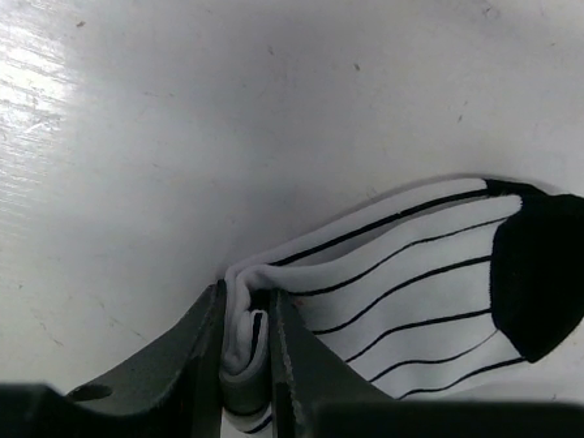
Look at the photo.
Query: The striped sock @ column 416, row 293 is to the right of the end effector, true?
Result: Yes.
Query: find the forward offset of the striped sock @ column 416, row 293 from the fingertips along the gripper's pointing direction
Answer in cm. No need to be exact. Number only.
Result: 1
